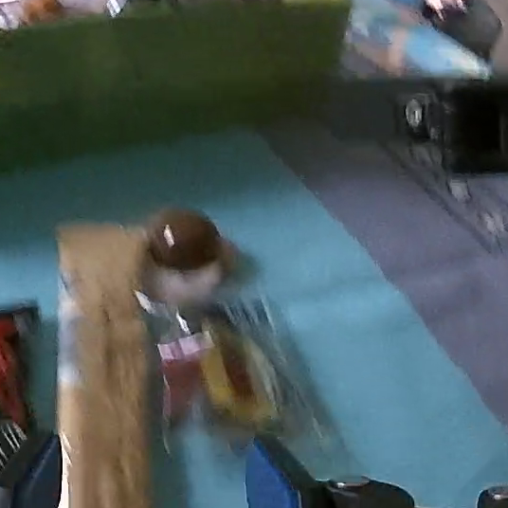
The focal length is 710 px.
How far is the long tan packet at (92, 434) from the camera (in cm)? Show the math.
Physical size ≈ 2.6 cm
Edges: (59, 434), (154, 434)
Apparent size = 154 − 59 = 95 px
Depth = focal length × physical size / apparent size = 710 × 2.6 / 95 = 19.4 cm
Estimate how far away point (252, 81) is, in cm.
32.9
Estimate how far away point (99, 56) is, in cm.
28.1
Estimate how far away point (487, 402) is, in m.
0.228
